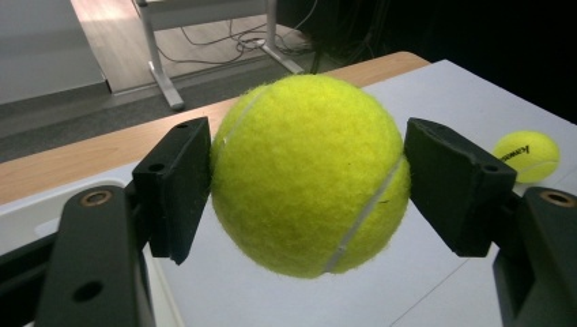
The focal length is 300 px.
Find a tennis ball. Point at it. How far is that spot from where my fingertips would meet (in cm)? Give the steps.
Where the fingertips would meet: pixel (301, 150), depth ≈ 10.8 cm
Tennis ball: pixel (309, 165), depth ≈ 8.6 cm
Ahead = object depth - fingertip depth = 8.6 - 10.8 = -2.2 cm
Right of the fingertips ≈ 0.1 cm
Down from the fingertips ≈ 0.5 cm
Total distance = √(ahead² + right² + down²) = √((-2.2)² + 0.1² + 0.5²) = 2.3 cm
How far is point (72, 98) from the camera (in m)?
1.551
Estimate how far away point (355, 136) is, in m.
0.089
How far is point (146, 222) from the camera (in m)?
0.079
